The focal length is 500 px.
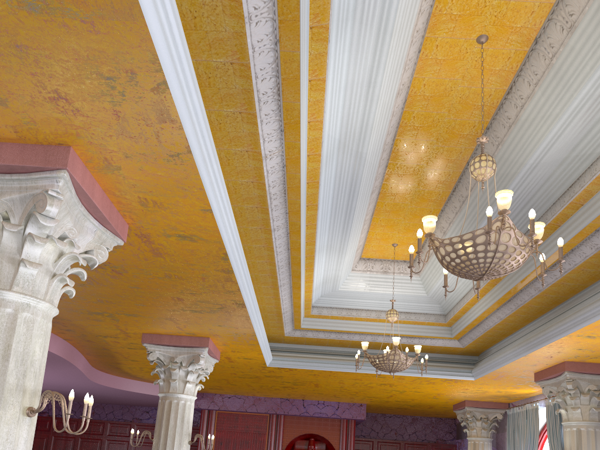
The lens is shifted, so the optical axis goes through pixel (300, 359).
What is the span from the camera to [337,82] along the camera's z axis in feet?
12.8

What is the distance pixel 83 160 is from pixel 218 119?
99cm

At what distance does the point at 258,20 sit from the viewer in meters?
2.81

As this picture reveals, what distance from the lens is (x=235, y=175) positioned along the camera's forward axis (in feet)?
14.0

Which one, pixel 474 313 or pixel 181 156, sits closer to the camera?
pixel 181 156

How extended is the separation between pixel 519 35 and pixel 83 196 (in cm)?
364

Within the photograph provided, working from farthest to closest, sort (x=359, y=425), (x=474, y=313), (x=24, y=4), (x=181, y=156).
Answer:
(x=359, y=425) → (x=474, y=313) → (x=181, y=156) → (x=24, y=4)

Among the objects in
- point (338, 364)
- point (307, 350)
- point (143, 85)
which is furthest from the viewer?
point (307, 350)

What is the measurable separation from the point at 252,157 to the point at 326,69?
869 millimetres

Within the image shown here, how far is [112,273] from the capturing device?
524 centimetres

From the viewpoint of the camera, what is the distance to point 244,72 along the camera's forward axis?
3139 millimetres

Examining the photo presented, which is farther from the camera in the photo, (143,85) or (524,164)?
(524,164)

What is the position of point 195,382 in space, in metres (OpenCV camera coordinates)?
(-1.67, 0.36, 8.06)

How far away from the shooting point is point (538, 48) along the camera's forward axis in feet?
13.4

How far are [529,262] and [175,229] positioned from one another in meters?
4.27

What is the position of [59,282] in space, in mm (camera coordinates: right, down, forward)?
(-1655, -531, 3452)

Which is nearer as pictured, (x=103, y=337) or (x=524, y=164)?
(x=524, y=164)

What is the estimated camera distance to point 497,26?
3.99m

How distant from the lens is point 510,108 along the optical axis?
4709mm

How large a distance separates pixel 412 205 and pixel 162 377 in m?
4.54

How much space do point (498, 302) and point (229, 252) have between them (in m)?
4.38

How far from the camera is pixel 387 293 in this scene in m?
8.79

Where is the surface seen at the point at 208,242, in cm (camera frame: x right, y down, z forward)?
(-79, -101, 432)
